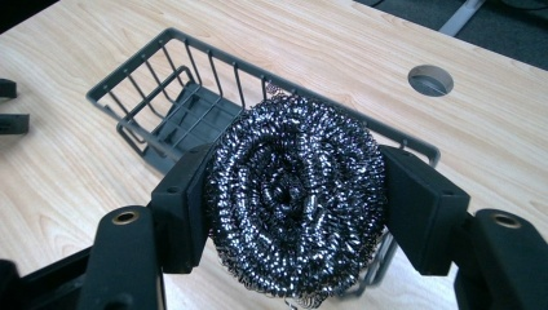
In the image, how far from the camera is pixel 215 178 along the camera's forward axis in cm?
8.3

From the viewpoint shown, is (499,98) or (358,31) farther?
(358,31)

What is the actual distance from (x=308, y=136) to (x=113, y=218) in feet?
0.183

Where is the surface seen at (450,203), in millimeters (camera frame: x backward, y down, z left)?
(-68, 12, -43)

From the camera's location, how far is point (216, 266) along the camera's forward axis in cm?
23.8

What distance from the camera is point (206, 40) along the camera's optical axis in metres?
0.384

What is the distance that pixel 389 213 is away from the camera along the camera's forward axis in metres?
0.087

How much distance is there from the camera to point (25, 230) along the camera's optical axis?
0.268 metres

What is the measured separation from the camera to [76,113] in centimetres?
33.7

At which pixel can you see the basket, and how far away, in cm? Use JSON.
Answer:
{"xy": [160, 106], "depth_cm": 33.2}

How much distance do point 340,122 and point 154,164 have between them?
237 mm

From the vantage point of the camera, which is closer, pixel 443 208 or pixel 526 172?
pixel 443 208

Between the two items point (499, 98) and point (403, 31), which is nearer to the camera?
point (499, 98)

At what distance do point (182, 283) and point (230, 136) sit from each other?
0.646ft

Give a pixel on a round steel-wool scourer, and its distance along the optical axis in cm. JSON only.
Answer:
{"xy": [295, 202], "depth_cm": 8.3}

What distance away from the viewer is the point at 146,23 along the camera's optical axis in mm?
412

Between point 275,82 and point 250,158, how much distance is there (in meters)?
0.135

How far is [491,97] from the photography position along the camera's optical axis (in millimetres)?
308

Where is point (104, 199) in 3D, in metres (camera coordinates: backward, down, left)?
(-0.277, 0.045, 0.168)
